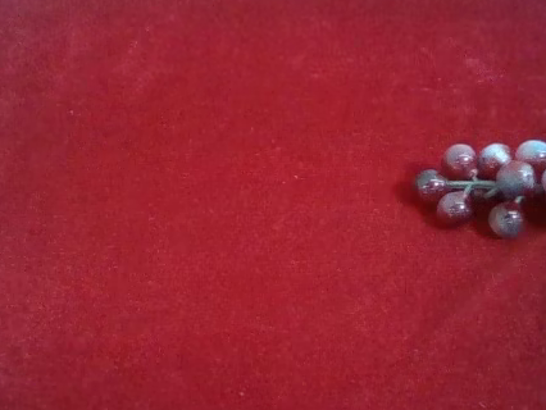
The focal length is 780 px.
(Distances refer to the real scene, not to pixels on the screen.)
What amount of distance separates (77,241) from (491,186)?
226 mm

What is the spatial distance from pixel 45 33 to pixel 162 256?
7.57 inches

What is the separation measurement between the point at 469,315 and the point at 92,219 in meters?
0.209

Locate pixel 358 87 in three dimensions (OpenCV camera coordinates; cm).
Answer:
(5.3, -7.3, 49.5)

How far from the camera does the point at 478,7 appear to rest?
0.539m

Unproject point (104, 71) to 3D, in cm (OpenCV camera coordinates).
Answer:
(-10.7, -8.5, 49.8)

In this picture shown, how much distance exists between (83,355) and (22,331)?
3.6 centimetres

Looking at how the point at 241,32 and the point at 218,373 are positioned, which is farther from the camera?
the point at 241,32

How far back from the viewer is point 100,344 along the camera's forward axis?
390 mm

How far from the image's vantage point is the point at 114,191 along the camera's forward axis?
17.50 inches

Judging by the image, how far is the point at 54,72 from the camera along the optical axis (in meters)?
0.496

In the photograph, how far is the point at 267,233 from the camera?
431 millimetres

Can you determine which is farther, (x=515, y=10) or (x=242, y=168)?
(x=515, y=10)

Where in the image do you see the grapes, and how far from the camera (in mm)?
(515,178), 412 mm

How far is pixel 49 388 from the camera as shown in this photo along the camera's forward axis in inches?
14.79

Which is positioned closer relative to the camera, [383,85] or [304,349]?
[304,349]

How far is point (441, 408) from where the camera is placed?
37.7 centimetres

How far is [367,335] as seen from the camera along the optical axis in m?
0.397
